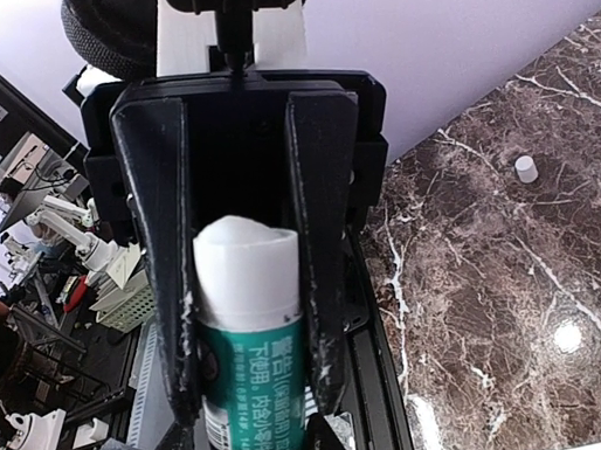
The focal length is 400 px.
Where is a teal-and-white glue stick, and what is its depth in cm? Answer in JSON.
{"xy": [243, 258], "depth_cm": 7.2}
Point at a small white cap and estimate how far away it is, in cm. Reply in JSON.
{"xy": [527, 173], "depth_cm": 37.9}
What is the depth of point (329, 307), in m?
0.076
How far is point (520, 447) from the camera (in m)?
0.239
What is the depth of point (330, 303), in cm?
7.6
